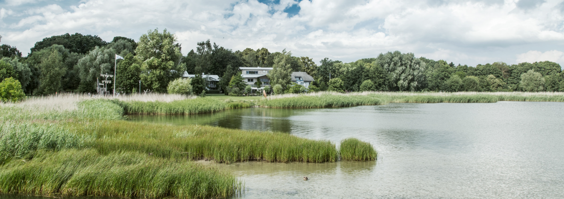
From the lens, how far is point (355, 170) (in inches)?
369

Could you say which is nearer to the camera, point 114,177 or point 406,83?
point 114,177

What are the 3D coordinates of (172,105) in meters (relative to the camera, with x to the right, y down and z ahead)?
(-8.98, 0.46, 27.56)

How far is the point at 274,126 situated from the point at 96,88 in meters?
41.2

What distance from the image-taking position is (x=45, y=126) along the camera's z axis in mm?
9711

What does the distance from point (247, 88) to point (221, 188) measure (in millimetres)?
54241

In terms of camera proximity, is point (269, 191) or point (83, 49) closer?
point (269, 191)

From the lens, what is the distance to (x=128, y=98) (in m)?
28.5

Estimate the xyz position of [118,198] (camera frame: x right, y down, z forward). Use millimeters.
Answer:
(-3151, 1911, 6465)

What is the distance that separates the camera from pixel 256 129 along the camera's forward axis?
58.2 feet

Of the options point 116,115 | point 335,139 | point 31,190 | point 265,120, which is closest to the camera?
point 31,190

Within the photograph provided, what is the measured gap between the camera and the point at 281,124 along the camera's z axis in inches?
814

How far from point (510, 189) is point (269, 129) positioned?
453 inches

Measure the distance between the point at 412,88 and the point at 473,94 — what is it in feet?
46.4

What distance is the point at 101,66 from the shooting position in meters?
49.8

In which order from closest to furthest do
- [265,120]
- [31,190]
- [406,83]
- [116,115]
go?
1. [31,190]
2. [116,115]
3. [265,120]
4. [406,83]

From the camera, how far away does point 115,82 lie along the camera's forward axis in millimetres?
42375

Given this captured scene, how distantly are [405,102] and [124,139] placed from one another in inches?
1766

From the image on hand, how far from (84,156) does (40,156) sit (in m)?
1.17

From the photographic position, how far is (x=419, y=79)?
69.0 m

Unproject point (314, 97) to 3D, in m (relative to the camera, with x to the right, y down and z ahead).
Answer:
(3.93, -0.25, 40.12)

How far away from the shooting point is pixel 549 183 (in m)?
8.48

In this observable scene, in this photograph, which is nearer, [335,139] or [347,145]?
[347,145]
